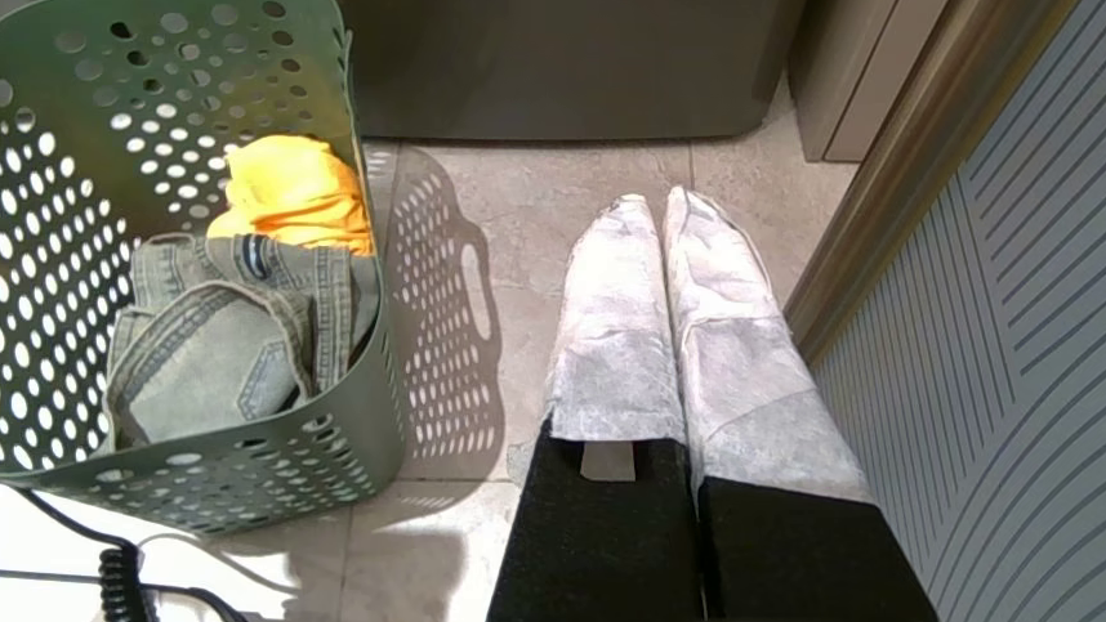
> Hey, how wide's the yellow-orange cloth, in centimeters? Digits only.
12.2
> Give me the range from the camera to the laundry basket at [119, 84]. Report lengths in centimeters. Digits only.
69.6
